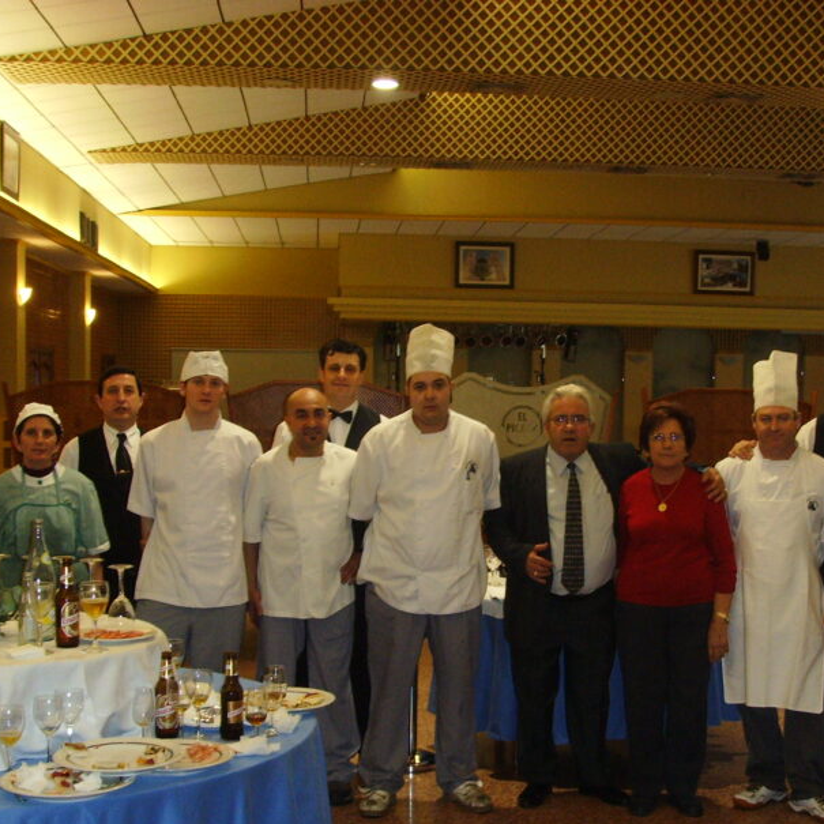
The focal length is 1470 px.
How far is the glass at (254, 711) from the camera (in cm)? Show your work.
Endpoints: (255, 688), (256, 735)
Physical span ≈ 12.3 cm
Span in pixels = √((256 − 255)² + (735 − 688)²) = 47 px
Distance from the camera = focal length × physical span ÷ span in pixels = 1470 × 12.3 ÷ 47 = 384.7 cm
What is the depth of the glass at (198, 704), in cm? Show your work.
Endpoints: (199, 669), (199, 738)
Physical span ≈ 16.9 cm
Span in pixels = 738 − 669 = 69 px
Distance from the camera = focal length × physical span ÷ span in pixels = 1470 × 16.9 ÷ 69 = 360.0 cm
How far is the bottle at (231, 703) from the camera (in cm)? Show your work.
Endpoints: (231, 653), (231, 742)
Physical span ≈ 23.1 cm
Span in pixels = 742 − 653 = 89 px
Distance from the camera = focal length × physical span ÷ span in pixels = 1470 × 23.1 ÷ 89 = 381.5 cm
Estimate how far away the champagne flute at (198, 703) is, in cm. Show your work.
Endpoints: (207, 673), (196, 737)
Physical span ≈ 16.1 cm
Span in pixels = √((207 − 196)² + (737 − 673)²) = 65 px
Distance from the camera = focal length × physical span ÷ span in pixels = 1470 × 16.1 ÷ 65 = 364.1 cm
